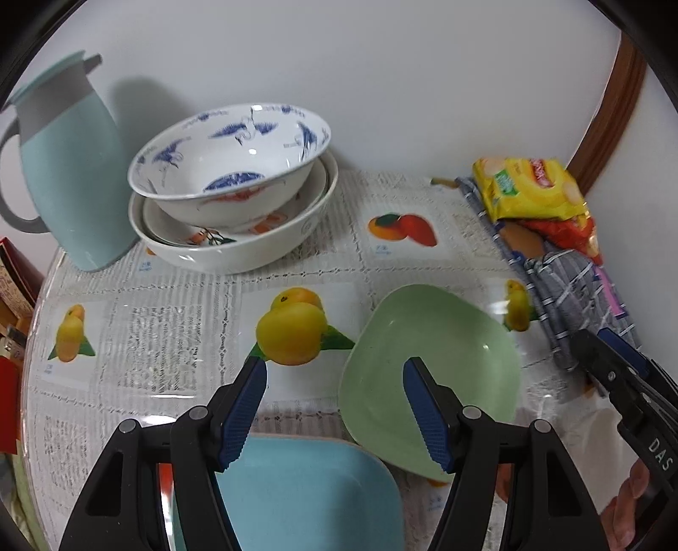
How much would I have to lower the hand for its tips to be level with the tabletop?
0.061 metres
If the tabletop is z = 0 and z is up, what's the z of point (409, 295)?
0.025 metres
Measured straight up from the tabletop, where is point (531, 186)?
0.080 metres
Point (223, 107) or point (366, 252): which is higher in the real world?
Point (223, 107)
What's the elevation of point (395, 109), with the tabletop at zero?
0.094 metres
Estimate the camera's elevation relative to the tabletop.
0.190 metres
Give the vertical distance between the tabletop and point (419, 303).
0.021 metres
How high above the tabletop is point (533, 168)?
0.099 metres
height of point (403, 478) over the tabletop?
0.000 metres
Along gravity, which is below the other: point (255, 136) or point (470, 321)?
Point (470, 321)
